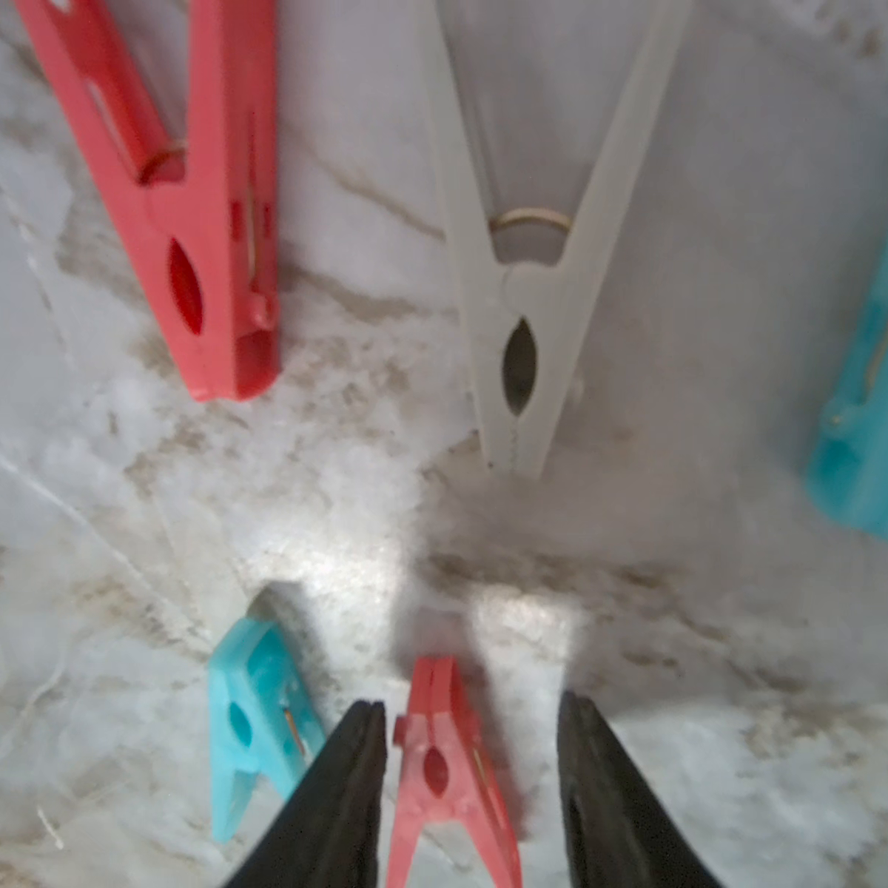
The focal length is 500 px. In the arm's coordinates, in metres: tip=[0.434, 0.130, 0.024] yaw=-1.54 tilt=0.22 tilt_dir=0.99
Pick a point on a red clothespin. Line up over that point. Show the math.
Red clothespin: pixel (448, 775)
Where the gripper would land: (477, 726)
Gap right in the image ≈ -0.005 m
Gap up in the image ≈ -0.011 m
Image right, in the arm's axes = (cos(yaw), sin(yaw)) = (cos(-1.54), sin(-1.54)) = (0.031, -1.000)
Image up, in the arm's axes = (-sin(yaw), cos(yaw)) = (1.000, 0.031)
Move = gap right * image right + gap up * image up = -0.005 * (0.031, -1.000) + (-0.011) * (1.000, 0.031) = (-0.011, 0.005) m
New position = tip + move = (0.434, 0.130) + (-0.011, 0.005) = (0.423, 0.135) m
Length of the move = sqrt((-0.011)^2 + 0.005^2) = 0.012 m
Already lined up (within 0.02 m)? 0.012 < 0.02, so yes
